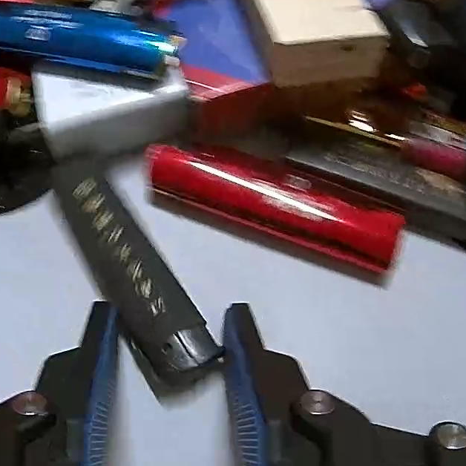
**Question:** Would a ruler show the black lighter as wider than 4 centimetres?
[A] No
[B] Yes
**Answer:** [A] No

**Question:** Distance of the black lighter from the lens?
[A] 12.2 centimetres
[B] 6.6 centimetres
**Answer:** [A] 12.2 centimetres

